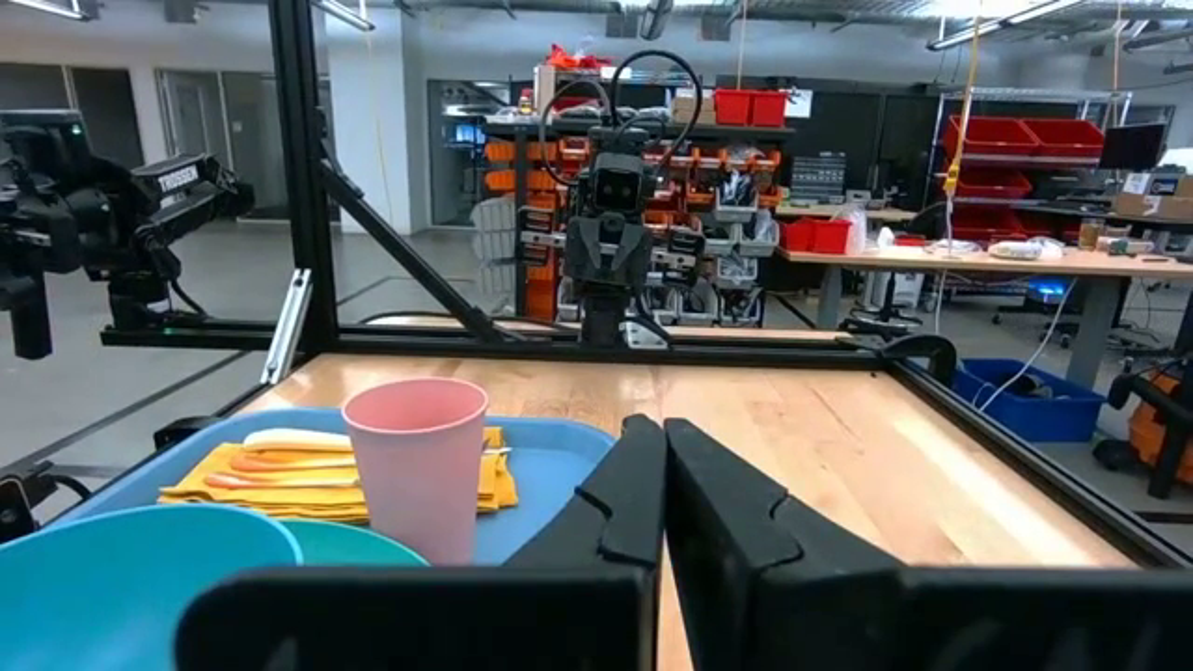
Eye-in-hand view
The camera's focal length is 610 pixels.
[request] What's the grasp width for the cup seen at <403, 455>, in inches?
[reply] 2.7 in
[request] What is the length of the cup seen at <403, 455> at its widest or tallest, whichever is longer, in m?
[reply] 0.103 m
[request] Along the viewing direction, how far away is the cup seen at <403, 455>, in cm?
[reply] 33.1 cm
